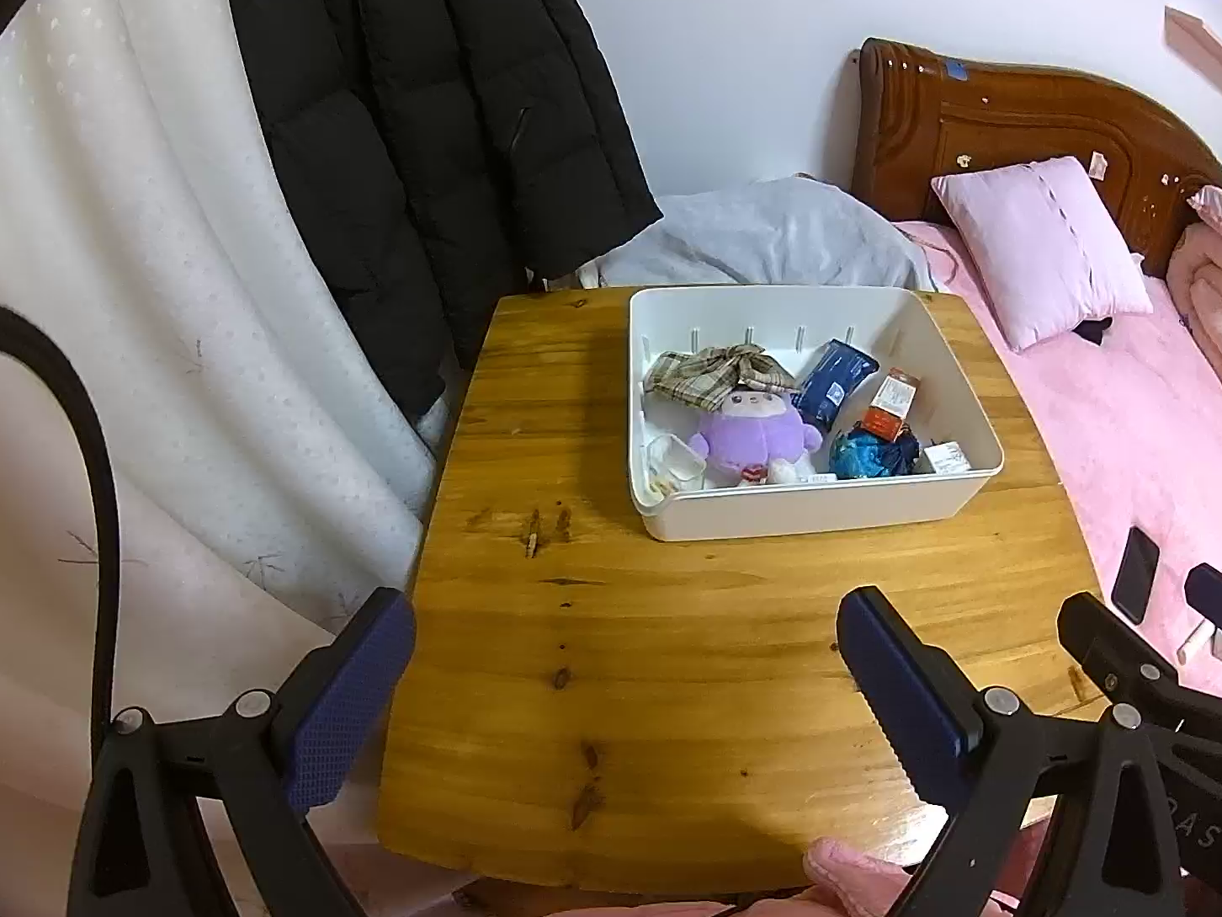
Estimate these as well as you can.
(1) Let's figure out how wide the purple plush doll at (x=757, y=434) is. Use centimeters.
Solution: 8.3 cm
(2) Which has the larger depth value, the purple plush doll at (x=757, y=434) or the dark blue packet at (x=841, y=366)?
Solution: The dark blue packet
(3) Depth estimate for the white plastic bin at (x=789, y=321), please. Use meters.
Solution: 0.513 m
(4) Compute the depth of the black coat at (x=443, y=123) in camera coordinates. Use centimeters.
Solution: 43.7 cm
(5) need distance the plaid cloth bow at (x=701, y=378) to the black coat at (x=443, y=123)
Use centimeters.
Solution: 37.1 cm
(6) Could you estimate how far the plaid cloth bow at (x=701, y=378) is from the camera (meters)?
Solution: 0.437 m
